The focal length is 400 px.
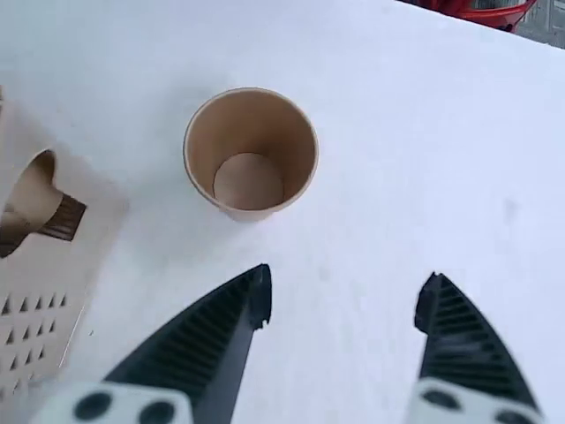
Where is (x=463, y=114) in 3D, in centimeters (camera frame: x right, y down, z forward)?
(15.2, -7.5, 32.9)

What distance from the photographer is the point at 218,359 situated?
0.089 metres

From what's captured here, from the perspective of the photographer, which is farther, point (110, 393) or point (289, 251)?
point (289, 251)

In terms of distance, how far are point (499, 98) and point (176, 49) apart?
0.265 metres

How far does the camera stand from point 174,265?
286mm

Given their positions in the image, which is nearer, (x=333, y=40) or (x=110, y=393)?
(x=110, y=393)

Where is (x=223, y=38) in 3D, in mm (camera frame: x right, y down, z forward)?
(-42, -131, 315)

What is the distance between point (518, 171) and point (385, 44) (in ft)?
0.492

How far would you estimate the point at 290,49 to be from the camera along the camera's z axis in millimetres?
320

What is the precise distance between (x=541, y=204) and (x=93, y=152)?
35.0cm

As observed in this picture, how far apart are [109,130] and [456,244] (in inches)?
10.88

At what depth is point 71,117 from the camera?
0.293 meters

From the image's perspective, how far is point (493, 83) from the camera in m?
0.337

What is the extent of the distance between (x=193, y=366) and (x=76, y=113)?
0.264 meters

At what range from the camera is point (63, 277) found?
0.234m

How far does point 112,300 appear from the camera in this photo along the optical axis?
278mm

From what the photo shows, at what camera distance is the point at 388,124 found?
0.320 m

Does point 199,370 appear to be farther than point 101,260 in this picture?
No

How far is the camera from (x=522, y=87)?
33.9 centimetres

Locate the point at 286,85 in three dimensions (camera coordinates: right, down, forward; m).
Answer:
(0.007, -0.095, 0.315)

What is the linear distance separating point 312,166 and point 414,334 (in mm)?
166
